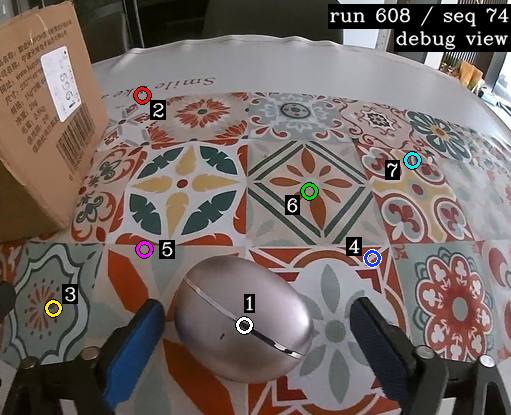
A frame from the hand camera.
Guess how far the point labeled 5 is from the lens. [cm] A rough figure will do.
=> about 14 cm
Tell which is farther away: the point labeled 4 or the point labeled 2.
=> the point labeled 2
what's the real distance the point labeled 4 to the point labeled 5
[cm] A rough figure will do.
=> about 14 cm
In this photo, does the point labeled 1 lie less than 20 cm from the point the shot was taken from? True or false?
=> true
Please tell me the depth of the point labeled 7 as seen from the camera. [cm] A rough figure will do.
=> about 19 cm
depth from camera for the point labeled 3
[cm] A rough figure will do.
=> about 11 cm
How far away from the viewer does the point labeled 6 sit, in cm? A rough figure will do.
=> about 17 cm
